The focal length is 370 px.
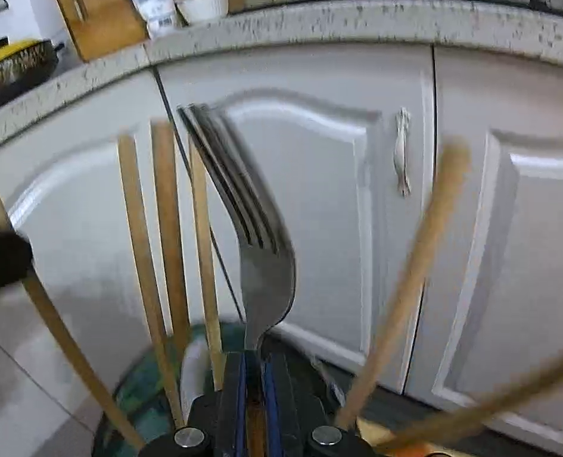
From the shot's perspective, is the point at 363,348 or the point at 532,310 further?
the point at 363,348

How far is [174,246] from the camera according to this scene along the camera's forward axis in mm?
140

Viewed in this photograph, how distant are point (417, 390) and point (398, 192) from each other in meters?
0.454

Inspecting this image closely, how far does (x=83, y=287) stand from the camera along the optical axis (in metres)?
0.549

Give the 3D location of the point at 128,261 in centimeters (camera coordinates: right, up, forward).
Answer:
(-27.4, -5.6, 62.0)

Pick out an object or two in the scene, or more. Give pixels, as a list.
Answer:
- fork [252, 229]

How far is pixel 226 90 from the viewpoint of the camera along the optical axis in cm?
51.5

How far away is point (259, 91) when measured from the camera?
48.5cm

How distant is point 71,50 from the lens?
0.747 meters

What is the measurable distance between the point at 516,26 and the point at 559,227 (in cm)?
22.2

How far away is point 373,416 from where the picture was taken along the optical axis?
2.306ft

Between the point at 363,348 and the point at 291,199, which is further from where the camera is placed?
the point at 363,348

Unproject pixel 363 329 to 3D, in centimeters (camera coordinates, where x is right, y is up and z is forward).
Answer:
(15.7, -18.8, 66.4)

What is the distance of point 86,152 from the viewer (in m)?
0.506

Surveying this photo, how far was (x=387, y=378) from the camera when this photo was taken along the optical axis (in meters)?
0.705

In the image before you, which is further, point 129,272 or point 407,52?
point 129,272

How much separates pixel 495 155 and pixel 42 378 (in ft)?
2.430

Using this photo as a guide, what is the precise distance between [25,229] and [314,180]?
0.434 metres
